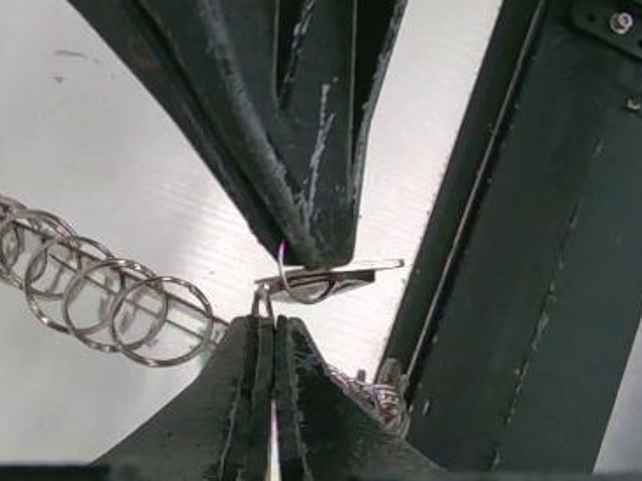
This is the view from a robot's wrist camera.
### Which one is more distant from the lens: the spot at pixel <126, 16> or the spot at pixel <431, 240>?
I think the spot at pixel <431, 240>.

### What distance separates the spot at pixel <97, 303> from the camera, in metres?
The camera is 0.420 metres from the spot at pixel <97, 303>.

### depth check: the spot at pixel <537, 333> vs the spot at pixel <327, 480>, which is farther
The spot at pixel <537, 333>.

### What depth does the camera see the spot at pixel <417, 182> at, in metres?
0.473 metres or so.

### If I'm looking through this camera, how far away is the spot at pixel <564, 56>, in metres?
The camera is 0.508 metres from the spot at pixel <564, 56>.

